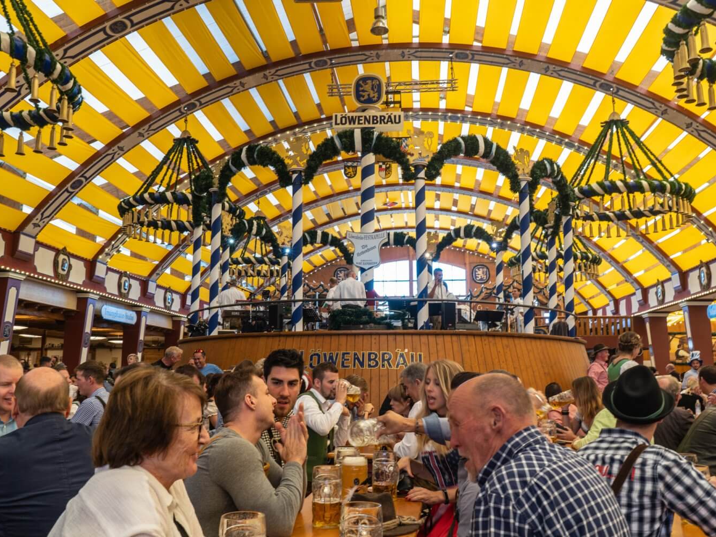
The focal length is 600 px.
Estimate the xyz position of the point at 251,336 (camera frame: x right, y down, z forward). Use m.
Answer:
(-1.53, 0.98, 8.65)

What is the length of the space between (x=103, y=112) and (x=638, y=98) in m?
12.5

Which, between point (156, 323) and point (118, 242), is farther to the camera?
point (156, 323)

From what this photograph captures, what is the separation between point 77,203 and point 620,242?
1879cm

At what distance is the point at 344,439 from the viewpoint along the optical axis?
4.18 meters

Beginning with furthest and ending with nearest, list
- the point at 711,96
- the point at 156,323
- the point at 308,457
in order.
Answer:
the point at 156,323, the point at 711,96, the point at 308,457

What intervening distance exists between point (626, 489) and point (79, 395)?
19.8ft

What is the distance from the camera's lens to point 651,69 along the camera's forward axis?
1361cm

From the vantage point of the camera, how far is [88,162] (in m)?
15.1

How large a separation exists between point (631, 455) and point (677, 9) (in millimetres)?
11523

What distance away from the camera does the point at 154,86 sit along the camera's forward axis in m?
14.1

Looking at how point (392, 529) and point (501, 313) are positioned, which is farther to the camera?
point (501, 313)

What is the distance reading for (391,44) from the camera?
46.8 feet

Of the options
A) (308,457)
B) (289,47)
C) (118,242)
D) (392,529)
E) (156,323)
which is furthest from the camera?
(156,323)

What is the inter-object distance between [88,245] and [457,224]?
16938 millimetres

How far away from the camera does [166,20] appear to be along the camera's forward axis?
12150 mm

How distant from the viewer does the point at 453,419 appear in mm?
1490

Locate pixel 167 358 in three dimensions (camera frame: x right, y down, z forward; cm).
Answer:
(-214, 101, 672)

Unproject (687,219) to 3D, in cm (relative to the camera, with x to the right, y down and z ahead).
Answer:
(671, -100, 1242)

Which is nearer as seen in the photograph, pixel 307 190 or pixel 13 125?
pixel 13 125

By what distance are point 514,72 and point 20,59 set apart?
12.4m

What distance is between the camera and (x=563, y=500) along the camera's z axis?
4.13ft

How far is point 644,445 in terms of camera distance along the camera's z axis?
1759 millimetres
